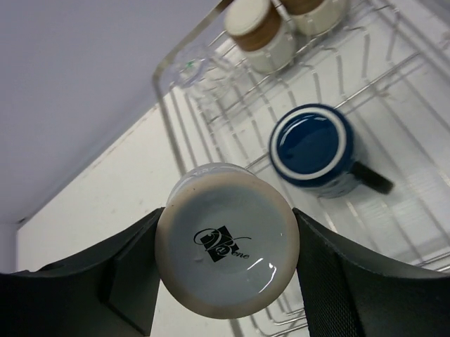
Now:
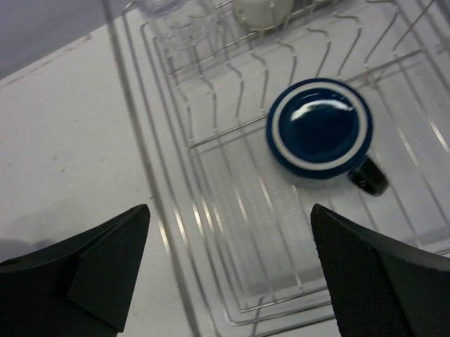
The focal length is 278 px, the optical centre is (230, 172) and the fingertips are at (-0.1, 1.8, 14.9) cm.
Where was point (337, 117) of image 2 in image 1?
[320, 133]
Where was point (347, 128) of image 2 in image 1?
[329, 140]
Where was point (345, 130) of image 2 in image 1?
[327, 142]
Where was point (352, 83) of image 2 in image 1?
[359, 97]
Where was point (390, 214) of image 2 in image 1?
[413, 213]
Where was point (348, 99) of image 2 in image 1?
[326, 117]
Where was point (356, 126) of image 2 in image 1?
[335, 137]
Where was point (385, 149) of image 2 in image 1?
[401, 150]
